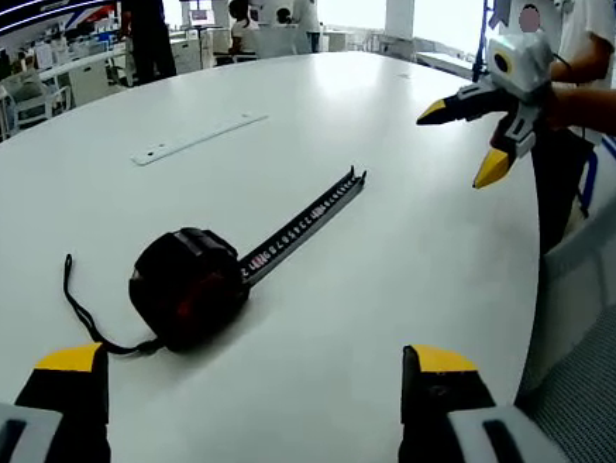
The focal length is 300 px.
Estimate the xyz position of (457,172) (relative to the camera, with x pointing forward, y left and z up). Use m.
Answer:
(0.483, -0.271, 0.099)

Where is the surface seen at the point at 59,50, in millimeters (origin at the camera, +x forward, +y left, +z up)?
(2891, 3931, 2925)

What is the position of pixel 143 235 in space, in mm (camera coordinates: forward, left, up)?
(303, 186, -6)

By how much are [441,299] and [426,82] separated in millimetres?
1210

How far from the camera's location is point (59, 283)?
232 mm

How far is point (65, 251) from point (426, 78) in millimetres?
1537

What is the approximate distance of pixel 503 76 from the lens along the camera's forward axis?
0.251 m

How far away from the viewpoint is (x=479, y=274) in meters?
0.301

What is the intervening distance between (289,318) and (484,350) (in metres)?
0.187

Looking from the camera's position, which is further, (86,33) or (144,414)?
(86,33)

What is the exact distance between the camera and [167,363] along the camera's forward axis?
200 mm

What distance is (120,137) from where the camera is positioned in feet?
1.656

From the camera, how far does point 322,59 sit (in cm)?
132.4

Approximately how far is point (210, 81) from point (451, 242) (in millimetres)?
898

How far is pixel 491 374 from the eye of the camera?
20.9 centimetres

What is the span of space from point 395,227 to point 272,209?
151 millimetres

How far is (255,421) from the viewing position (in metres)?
0.178

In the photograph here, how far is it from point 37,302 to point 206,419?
0.709 feet

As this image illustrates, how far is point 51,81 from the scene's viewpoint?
185.5cm

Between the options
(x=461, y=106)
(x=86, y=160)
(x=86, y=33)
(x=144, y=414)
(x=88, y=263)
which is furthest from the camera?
(x=86, y=33)

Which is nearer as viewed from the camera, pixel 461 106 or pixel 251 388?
pixel 251 388

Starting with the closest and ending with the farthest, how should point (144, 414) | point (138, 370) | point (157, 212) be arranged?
point (144, 414) < point (138, 370) < point (157, 212)

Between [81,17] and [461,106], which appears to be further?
[81,17]
